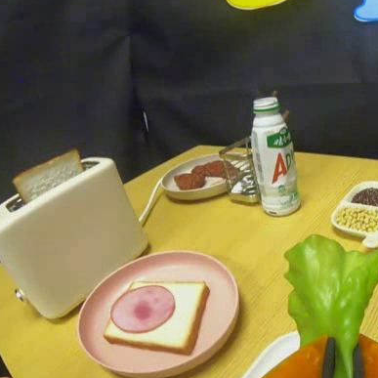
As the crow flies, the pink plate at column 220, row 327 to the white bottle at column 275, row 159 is 28.5 cm.
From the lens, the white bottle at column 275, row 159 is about 46.5 cm away.
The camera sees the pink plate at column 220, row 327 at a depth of 30.9 cm.
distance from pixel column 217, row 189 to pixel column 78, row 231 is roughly 30.1 cm
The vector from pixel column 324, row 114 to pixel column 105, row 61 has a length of 89.0 cm.
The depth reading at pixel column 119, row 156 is 128.2 cm.
